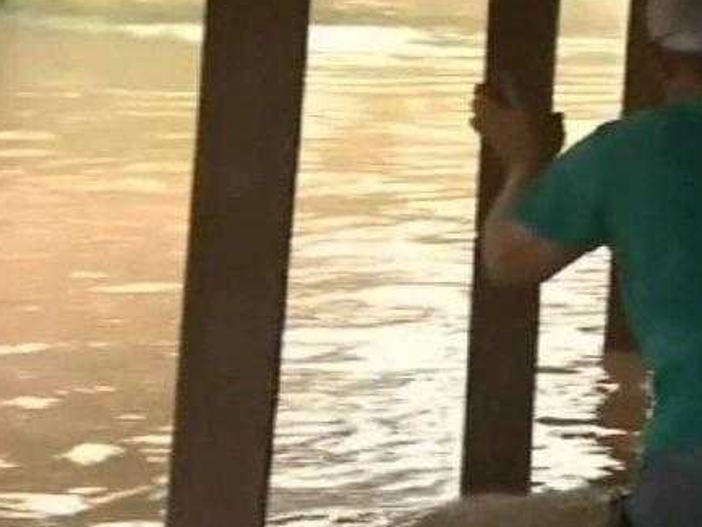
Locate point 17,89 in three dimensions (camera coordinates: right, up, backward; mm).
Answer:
(-1420, 738, -17067)

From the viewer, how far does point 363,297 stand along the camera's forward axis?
1006 centimetres

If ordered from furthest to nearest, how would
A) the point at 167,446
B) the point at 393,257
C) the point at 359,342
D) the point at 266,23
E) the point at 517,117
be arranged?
the point at 393,257
the point at 359,342
the point at 167,446
the point at 517,117
the point at 266,23

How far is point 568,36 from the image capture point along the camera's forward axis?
22282 millimetres

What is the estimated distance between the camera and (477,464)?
22.2 feet

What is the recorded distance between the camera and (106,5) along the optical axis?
22430mm

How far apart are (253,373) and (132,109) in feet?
38.6

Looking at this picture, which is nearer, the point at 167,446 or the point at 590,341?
the point at 167,446

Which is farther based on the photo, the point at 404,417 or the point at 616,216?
the point at 404,417

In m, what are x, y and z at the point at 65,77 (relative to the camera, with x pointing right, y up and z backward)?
(-1.28, 0.84, -18.02)

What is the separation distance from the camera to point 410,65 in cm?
1946

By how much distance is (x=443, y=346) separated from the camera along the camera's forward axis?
9177 millimetres

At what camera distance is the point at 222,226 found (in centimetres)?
448

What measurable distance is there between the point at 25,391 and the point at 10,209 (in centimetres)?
381

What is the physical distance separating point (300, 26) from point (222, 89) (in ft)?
0.38

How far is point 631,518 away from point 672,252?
510 mm

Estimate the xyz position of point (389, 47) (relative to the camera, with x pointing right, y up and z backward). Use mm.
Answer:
(204, 1129, -20974)

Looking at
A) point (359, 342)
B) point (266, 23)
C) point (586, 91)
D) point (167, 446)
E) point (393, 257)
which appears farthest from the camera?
point (586, 91)

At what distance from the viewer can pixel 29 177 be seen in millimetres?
13018

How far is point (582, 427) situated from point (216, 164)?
3.48 meters

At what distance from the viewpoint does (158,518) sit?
663 cm

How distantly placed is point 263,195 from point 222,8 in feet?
0.76

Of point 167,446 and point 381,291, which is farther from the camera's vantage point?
point 381,291
